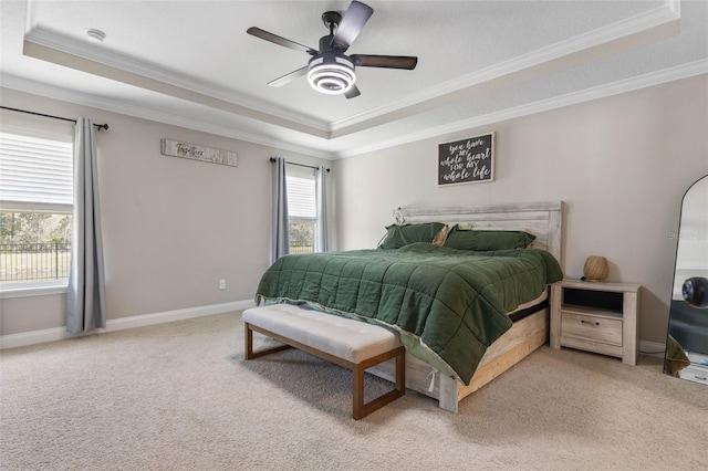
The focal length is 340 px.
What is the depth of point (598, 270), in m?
3.012
